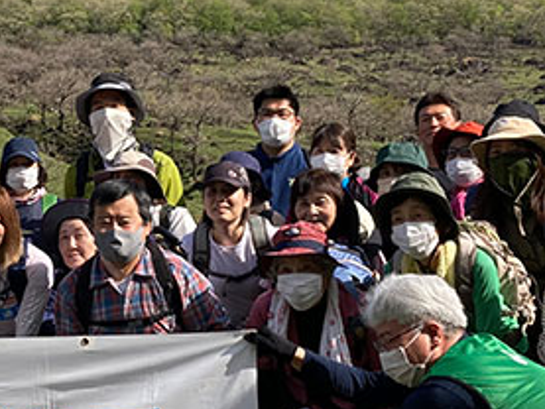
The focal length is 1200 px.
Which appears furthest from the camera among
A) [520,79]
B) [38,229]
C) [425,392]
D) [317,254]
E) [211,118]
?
[520,79]

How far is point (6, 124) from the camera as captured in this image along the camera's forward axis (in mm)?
42773

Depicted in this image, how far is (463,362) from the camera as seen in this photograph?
5.14m

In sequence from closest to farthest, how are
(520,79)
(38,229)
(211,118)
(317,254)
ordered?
(317,254) → (38,229) → (211,118) → (520,79)

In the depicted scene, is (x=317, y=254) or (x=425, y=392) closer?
(x=425, y=392)

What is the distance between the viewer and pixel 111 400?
6.66m

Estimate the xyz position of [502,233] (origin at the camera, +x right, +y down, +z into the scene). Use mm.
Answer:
(1368, 161, 7855)

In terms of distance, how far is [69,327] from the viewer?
685 cm

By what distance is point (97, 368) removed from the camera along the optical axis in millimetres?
6652

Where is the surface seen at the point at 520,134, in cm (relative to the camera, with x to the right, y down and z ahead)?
(149, -44, 787)

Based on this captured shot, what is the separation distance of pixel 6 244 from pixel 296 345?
184cm

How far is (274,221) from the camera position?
8387 millimetres

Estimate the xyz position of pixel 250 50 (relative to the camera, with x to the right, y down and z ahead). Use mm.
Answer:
(-1394, -9759, 76969)

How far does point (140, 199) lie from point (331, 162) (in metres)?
2.26

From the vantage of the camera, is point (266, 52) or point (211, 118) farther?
point (266, 52)

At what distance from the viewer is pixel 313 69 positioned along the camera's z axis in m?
70.5

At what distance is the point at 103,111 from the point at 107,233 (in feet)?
7.52

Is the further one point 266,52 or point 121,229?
point 266,52

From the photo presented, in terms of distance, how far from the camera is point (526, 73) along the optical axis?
243 ft

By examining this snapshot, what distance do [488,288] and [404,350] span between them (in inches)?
72.7

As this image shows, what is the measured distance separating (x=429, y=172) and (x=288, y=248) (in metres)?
1.70

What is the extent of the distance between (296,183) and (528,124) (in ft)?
5.14

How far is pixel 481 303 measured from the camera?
22.8 feet
